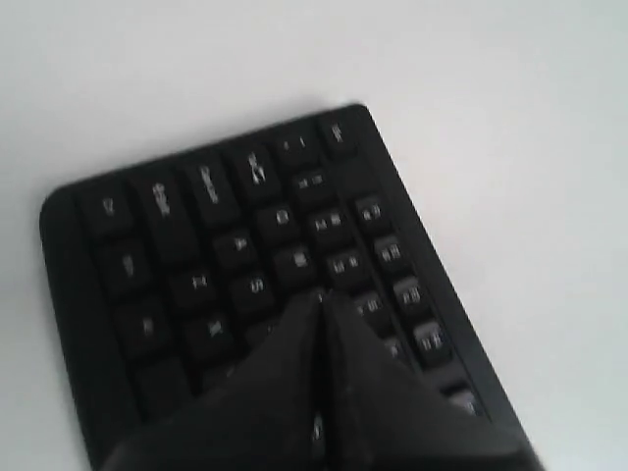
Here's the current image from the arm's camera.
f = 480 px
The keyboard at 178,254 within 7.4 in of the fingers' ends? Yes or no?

yes

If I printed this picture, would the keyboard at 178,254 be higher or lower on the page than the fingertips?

higher

